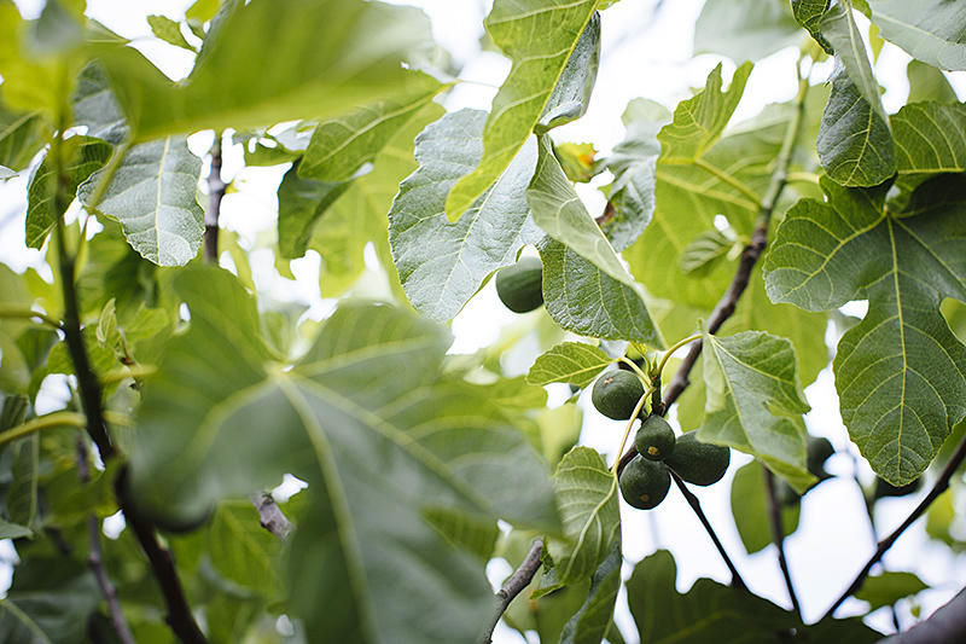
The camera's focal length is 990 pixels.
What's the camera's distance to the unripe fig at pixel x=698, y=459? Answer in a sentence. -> The distance between the lens and the unripe fig at pixel x=698, y=459 is 56.1 cm.
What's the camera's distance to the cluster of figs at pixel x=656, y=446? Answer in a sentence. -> The distance between the lens and the cluster of figs at pixel x=656, y=446 is 54.5 cm.
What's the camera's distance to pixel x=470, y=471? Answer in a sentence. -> The distance between the lens and pixel x=470, y=471 is 42.3 cm.
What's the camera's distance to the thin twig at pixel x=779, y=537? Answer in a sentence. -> The distance between the lens and the thin twig at pixel x=779, y=537 is 75.1 cm.
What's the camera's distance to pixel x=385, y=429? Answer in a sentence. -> The distance between the lens and pixel x=385, y=429 is 43.0 cm.
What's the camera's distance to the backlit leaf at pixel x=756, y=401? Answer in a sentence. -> The distance between the lens and the backlit leaf at pixel x=756, y=401 is 49.6 cm.
